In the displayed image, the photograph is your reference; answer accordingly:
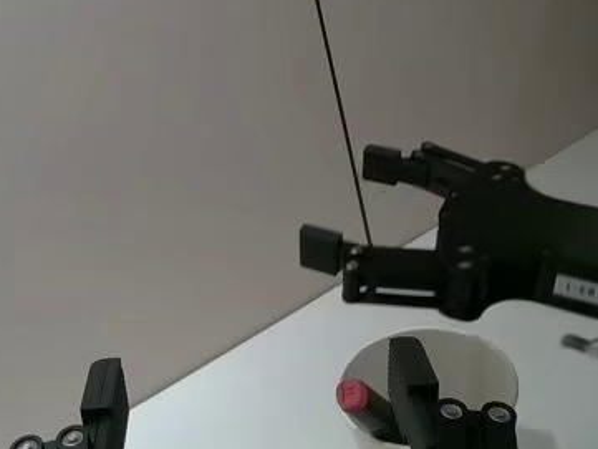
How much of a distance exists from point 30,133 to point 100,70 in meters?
0.067

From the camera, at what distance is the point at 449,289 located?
0.849ft

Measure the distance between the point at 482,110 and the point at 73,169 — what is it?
16.80 inches

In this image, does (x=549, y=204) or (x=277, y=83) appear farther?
(x=277, y=83)

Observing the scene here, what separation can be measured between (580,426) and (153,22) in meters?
0.396

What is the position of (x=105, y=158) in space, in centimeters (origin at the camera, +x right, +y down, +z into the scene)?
(-14.5, -4.9, 47.7)

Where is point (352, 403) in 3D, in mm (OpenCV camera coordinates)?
(22, 76, 292)

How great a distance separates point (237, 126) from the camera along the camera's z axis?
53.3 centimetres

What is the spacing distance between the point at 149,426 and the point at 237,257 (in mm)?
153

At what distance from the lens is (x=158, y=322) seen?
0.542 metres

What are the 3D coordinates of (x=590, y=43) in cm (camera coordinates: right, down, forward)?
(32.4, -20.2, 74.4)

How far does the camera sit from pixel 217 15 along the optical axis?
0.495 m

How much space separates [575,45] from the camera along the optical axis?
73.2cm

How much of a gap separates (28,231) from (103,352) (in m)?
0.121

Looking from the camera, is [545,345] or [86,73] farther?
[545,345]

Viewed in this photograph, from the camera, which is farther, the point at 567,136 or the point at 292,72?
the point at 567,136

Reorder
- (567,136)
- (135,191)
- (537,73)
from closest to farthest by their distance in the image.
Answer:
(135,191), (537,73), (567,136)

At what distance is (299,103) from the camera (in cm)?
56.0

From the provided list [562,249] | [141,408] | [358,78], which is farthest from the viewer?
[358,78]

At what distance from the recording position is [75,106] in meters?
0.452

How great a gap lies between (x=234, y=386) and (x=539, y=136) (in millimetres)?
445

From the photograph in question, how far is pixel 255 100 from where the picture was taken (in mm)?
536

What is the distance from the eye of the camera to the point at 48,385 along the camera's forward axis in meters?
0.501
